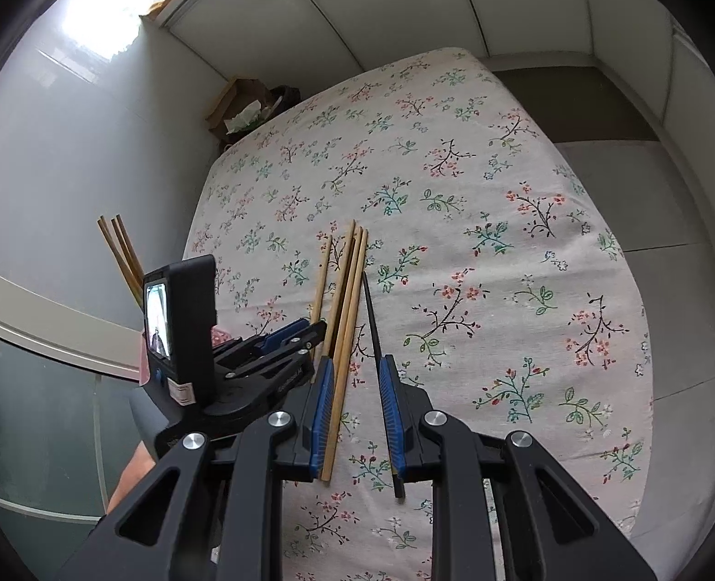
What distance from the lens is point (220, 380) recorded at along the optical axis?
0.503ft

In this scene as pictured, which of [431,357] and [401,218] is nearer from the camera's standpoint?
[431,357]

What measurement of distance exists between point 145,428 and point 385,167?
313 millimetres

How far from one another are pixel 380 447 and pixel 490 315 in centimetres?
13.3

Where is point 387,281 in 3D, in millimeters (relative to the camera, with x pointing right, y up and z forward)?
(27, 8, 249)

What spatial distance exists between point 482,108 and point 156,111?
2.429 feet

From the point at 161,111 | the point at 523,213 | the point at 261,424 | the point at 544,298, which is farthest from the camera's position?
the point at 161,111

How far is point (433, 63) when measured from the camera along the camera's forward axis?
12.26 inches

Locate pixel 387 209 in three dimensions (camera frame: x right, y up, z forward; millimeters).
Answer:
(30, 81, 273)

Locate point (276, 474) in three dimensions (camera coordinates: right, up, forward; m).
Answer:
(-0.021, -0.047, 0.060)

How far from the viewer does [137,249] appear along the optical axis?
18.17 inches

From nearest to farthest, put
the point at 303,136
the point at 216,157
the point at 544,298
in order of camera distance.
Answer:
the point at 544,298 → the point at 303,136 → the point at 216,157

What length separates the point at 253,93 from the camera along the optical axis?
0.615 m

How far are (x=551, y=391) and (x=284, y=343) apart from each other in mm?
203

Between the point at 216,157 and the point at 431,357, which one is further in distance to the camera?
the point at 216,157

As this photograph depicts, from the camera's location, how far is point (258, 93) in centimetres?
60.9

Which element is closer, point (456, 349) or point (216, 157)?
point (456, 349)

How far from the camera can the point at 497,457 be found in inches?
2.40

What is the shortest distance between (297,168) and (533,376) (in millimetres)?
372

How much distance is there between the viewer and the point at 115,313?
403mm

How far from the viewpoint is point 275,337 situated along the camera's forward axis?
0.235m

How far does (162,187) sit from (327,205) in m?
0.496

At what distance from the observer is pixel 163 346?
4.95 inches
